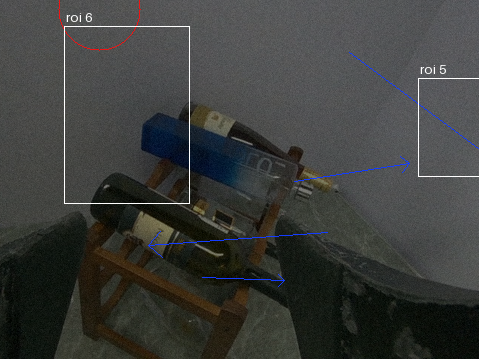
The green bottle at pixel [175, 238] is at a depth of 39.7 cm.
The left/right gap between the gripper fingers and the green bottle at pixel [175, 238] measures 1.6 cm left.
